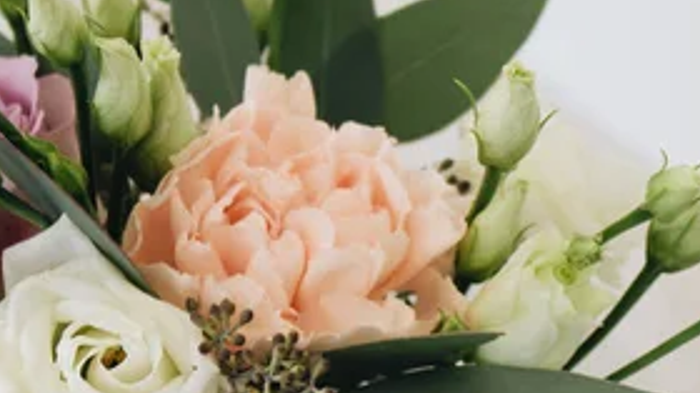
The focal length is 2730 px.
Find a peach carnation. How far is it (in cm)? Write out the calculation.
Location: (296, 221)
Opposite edges: (143, 199), (453, 244)
Size in pixels = √((453 - 143)² + (244 - 199)²) = 313 px
Actual size ≈ 6.6 cm
Depth = focal length × actual size / size in pixels = 2730 × 6.6 / 313 = 57.6 cm
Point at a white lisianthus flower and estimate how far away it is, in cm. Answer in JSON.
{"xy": [111, 371], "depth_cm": 55.0}
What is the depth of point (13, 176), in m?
0.580
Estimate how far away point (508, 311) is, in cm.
58.2
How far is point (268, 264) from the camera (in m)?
0.568
